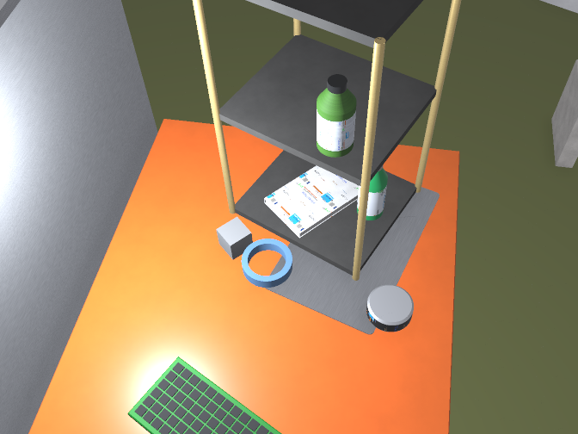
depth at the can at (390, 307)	1.16 meters.
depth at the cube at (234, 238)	1.24 meters.
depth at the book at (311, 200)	1.32 meters.
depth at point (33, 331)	1.11 meters.
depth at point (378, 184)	1.21 meters.
